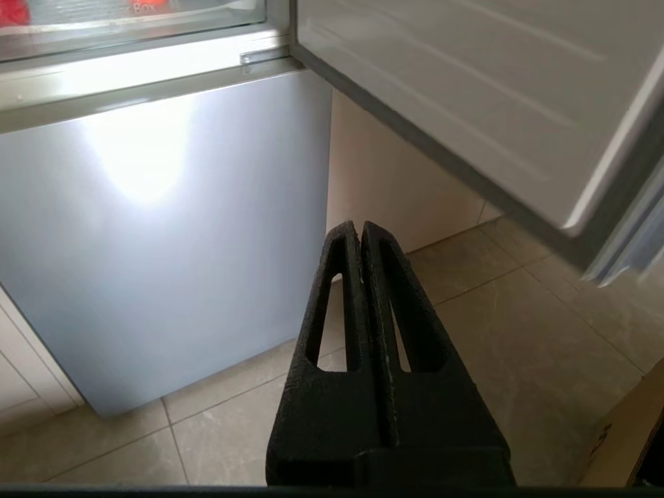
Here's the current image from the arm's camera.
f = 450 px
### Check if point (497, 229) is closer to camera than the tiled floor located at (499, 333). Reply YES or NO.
NO

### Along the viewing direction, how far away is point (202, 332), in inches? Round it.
40 inches

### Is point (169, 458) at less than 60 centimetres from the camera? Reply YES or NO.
NO

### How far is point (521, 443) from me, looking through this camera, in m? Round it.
1.08 metres

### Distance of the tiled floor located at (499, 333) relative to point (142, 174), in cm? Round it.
103 centimetres

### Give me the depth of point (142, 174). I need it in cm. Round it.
71 centimetres

